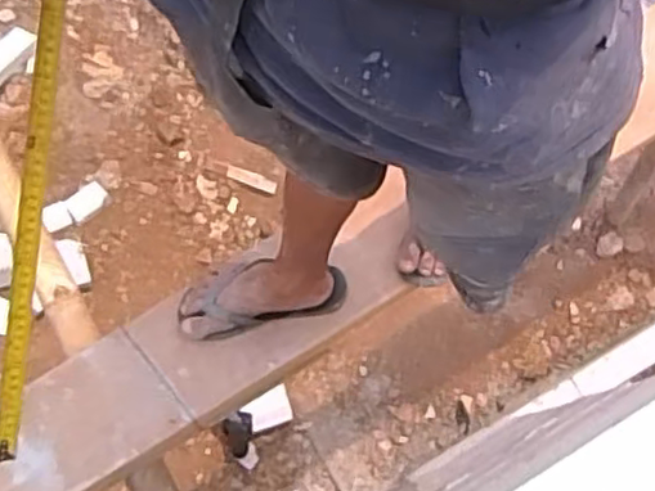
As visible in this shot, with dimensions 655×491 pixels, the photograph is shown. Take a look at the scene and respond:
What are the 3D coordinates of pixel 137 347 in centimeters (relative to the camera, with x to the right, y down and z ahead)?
(-26.2, 14.1, 121.2)

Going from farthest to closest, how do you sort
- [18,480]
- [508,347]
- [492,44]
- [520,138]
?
1. [508,347]
2. [18,480]
3. [520,138]
4. [492,44]

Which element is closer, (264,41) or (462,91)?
(462,91)

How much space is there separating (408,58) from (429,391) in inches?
96.15

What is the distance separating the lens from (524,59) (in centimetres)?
42.0

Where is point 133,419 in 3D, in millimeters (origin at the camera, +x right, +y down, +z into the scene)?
(-262, 236, 1192)

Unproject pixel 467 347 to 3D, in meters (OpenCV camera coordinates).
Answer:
(0.465, 0.336, 2.800)

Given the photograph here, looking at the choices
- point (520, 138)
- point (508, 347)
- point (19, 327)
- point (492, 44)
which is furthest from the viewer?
point (508, 347)

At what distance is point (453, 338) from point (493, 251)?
82.41 inches

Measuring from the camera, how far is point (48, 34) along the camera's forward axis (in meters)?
0.629

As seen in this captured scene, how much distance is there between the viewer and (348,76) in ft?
1.445

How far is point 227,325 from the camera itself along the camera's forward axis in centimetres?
118.2

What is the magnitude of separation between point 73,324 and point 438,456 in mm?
1597

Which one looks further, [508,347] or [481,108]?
[508,347]

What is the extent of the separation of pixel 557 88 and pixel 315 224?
1.989ft

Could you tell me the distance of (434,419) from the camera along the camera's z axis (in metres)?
2.748

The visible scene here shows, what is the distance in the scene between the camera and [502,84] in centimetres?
42.4

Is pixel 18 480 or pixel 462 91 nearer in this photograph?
pixel 462 91

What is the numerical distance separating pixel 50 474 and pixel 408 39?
0.952 meters

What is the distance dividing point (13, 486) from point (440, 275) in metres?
0.638

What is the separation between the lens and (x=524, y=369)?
2.714 meters

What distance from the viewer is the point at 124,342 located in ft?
3.987

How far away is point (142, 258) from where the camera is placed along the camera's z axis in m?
2.912
